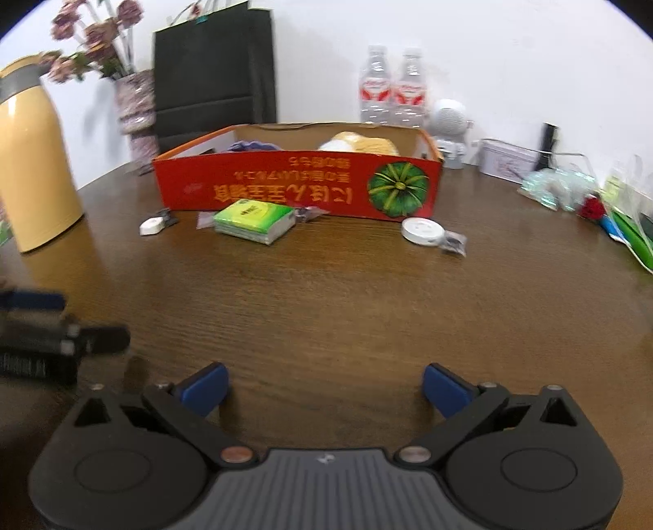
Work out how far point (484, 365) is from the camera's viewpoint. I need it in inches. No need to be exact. The depth is 6 inches.
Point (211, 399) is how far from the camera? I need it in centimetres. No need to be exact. I'd say 11 centimetres.
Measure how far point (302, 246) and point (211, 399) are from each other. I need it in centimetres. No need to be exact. About 17 centimetres.
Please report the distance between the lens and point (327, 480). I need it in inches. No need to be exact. Depth: 2 inches.
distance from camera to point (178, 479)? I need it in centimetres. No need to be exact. Roughly 4 centimetres from the viewpoint.
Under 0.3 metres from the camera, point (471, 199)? nope
